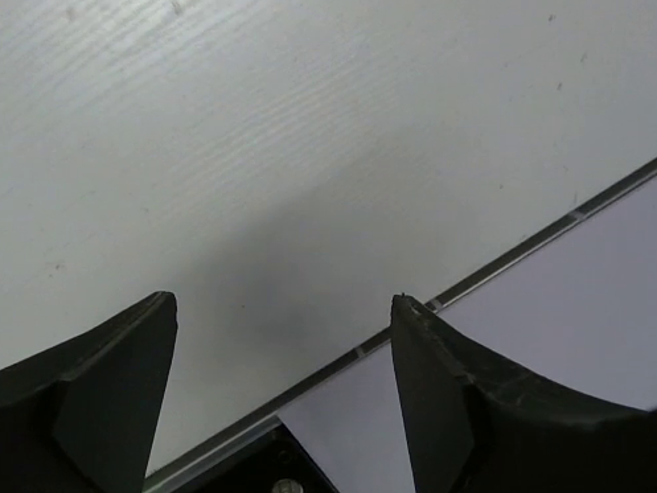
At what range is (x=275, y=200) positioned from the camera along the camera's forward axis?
273mm

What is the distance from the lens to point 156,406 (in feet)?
0.428

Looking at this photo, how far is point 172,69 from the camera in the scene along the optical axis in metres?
0.245

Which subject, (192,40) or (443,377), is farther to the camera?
(192,40)

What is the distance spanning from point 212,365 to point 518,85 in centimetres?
22.7

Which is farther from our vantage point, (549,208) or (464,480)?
(549,208)

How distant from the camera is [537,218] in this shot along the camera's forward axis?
0.302 metres

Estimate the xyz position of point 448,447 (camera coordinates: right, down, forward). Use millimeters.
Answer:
(21, 35, 91)

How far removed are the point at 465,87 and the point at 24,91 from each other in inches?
8.60

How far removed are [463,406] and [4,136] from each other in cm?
25.0

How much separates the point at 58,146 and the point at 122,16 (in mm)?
69

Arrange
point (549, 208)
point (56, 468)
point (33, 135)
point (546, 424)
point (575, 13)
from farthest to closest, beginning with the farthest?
point (549, 208), point (575, 13), point (33, 135), point (56, 468), point (546, 424)

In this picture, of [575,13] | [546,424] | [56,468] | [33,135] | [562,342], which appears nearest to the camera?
[546,424]

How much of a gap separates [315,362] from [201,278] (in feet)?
0.276

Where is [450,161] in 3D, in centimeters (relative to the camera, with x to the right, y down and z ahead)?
(6.5, -4.5, 28.3)

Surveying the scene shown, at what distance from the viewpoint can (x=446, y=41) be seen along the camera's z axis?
0.264 metres

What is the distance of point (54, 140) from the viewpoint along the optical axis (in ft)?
0.803

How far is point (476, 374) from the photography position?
0.088 m

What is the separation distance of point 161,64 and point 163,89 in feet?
0.038

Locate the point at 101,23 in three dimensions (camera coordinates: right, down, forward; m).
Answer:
(-0.106, -0.104, 0.234)

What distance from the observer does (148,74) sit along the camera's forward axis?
24.4cm

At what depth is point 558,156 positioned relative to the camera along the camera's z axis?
11.54 inches

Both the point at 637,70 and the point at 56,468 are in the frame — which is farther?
the point at 637,70
